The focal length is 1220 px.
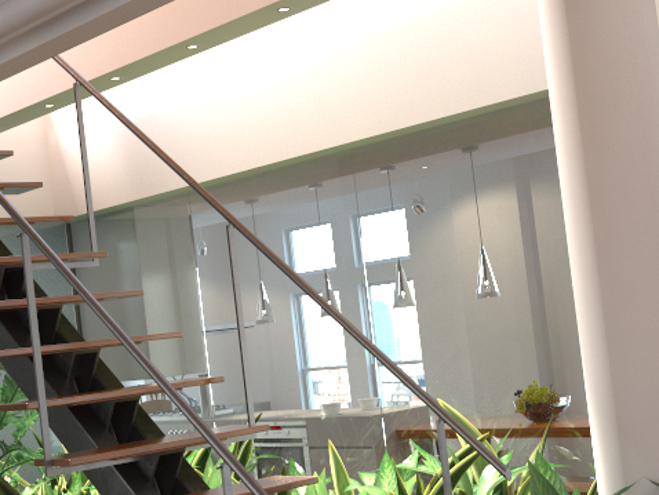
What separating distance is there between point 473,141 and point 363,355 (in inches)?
44.5

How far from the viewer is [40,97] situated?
581 cm

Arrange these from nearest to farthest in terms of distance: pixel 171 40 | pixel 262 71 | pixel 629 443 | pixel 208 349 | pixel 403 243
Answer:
1. pixel 629 443
2. pixel 171 40
3. pixel 403 243
4. pixel 262 71
5. pixel 208 349

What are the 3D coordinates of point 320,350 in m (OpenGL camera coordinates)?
(-0.04, -0.49, -5.83)

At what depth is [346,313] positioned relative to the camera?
18.7ft

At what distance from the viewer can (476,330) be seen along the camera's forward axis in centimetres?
518

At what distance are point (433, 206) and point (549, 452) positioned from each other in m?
1.14

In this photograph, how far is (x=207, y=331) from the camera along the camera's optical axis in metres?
6.41

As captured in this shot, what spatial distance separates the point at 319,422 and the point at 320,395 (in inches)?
5.3

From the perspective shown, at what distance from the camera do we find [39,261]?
4.33 metres

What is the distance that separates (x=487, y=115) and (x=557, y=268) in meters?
0.70

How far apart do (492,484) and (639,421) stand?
91 cm

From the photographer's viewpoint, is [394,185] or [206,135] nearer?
[394,185]

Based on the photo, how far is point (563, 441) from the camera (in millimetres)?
4901

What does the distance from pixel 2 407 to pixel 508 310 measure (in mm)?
2239

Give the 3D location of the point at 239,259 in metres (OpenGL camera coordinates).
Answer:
(-0.46, -0.06, -6.21)

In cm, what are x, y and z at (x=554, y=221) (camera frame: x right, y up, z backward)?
(87, 10, -490)

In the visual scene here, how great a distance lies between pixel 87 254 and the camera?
447 cm

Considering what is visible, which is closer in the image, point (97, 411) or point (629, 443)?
point (629, 443)

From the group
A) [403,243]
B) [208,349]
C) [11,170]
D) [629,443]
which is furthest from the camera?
[11,170]

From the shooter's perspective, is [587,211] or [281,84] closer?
[587,211]

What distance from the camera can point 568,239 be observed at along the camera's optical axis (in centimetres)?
376

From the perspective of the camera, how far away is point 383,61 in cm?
528
